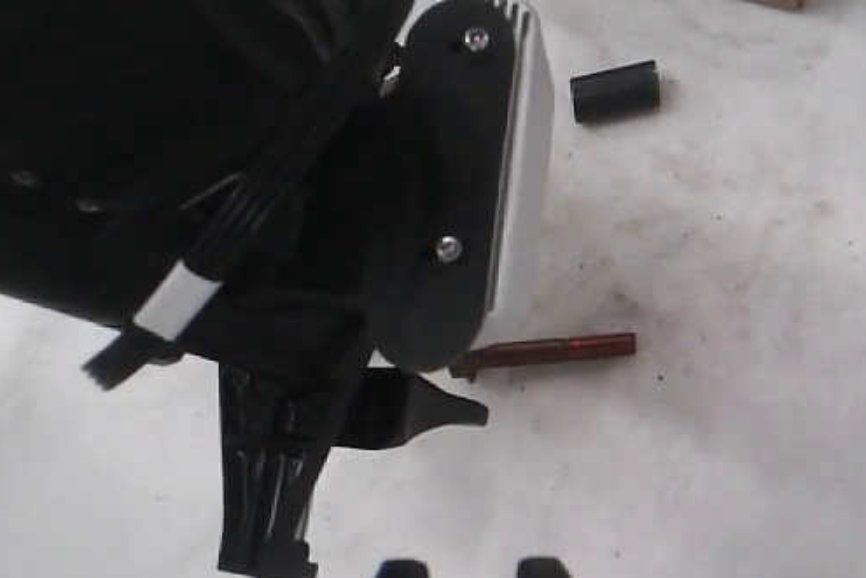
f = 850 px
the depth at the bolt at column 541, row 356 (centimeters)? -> 33.2
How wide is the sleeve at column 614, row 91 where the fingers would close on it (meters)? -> 0.018
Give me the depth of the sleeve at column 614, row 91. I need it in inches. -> 13.2
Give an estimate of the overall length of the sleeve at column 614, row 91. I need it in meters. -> 0.034
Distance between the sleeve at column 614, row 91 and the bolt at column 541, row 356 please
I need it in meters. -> 0.107
